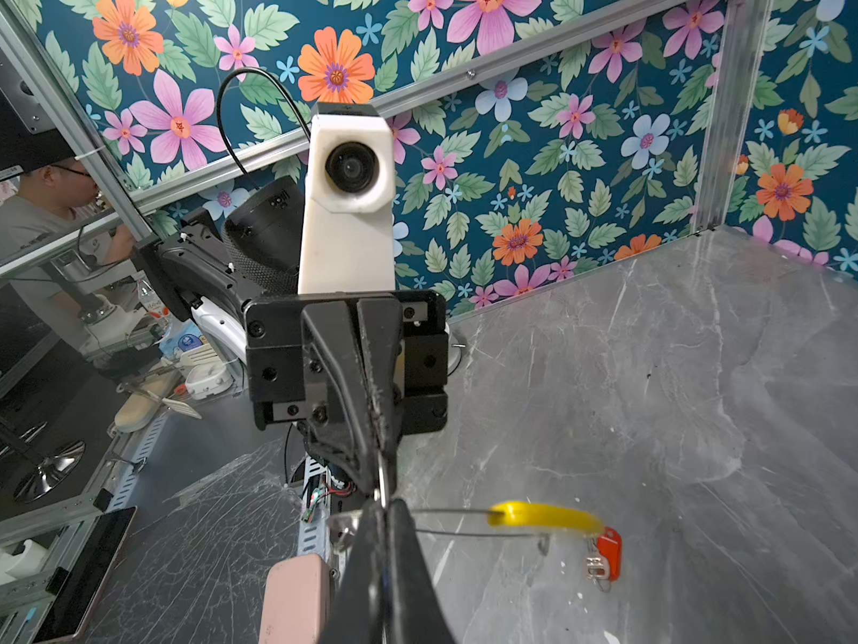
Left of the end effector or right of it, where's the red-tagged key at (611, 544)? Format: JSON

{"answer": "right"}

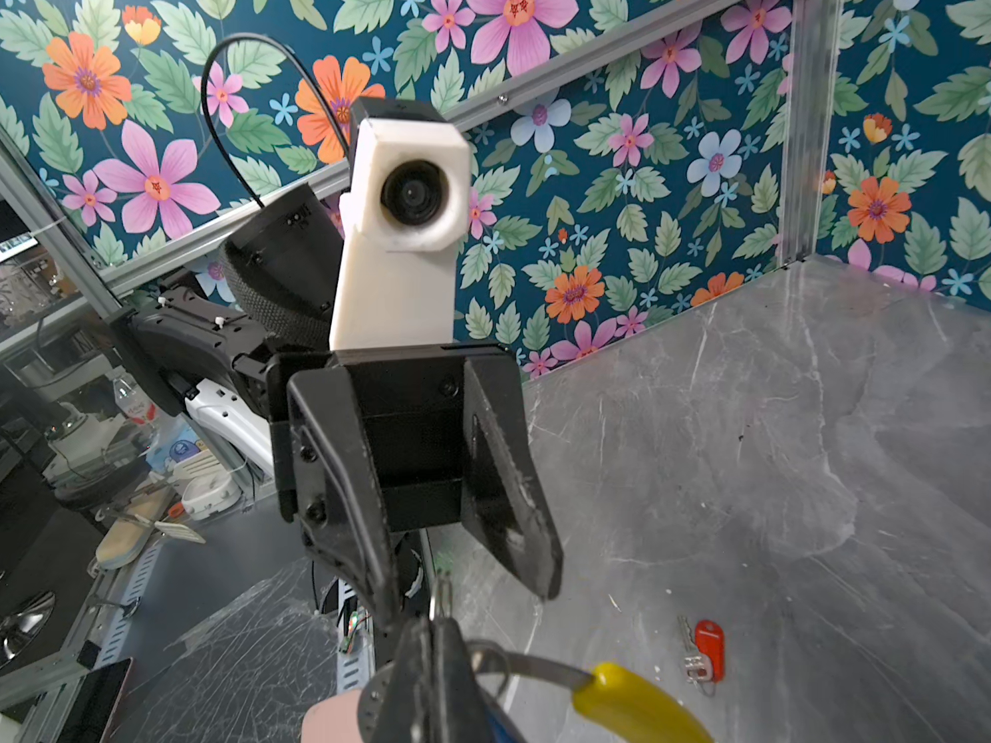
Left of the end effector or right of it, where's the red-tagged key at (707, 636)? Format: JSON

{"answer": "right"}

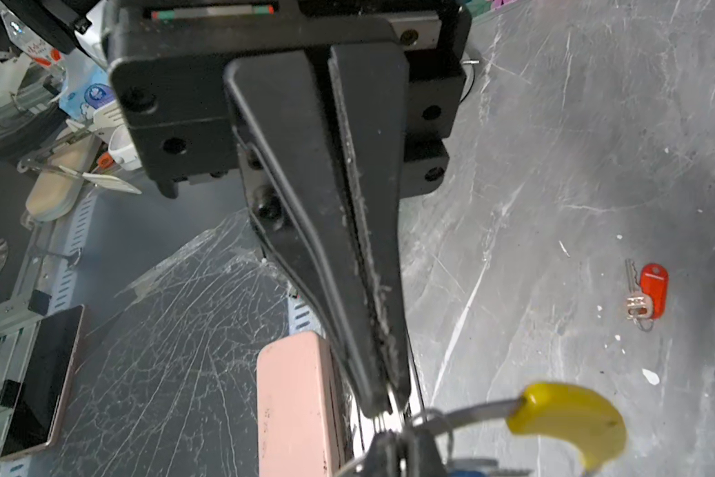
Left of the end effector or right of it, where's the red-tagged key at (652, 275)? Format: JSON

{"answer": "right"}

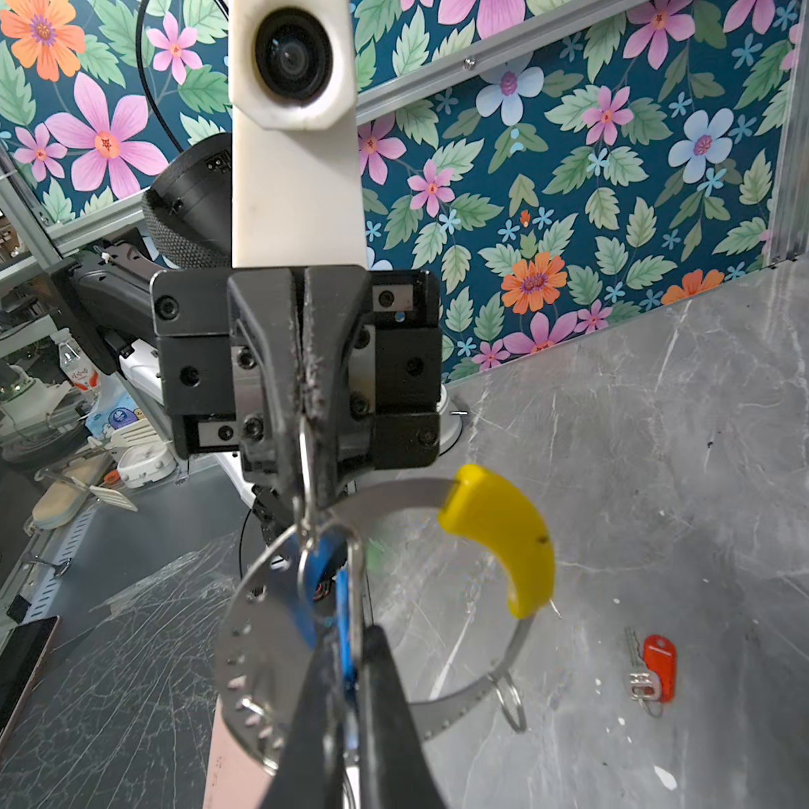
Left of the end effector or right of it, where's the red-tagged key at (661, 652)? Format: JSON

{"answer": "right"}

